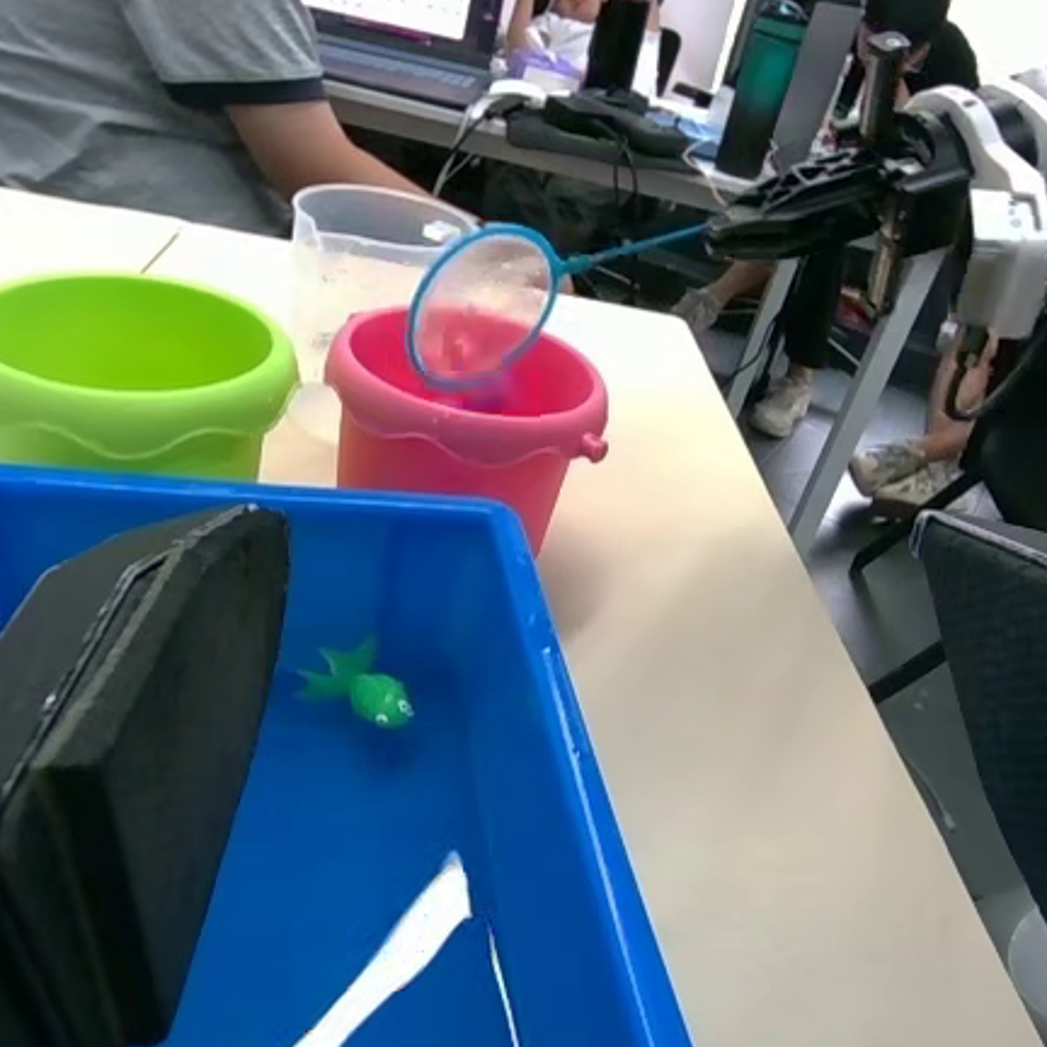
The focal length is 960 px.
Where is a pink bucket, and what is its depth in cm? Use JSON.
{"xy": [410, 439], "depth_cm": 33.9}
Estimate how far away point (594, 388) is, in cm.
37.0
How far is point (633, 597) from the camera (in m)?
0.42
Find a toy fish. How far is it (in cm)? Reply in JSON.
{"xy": [376, 694], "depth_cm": 30.0}
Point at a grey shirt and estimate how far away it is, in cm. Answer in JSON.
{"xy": [103, 32], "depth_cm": 85.6}
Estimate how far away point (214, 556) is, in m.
0.08
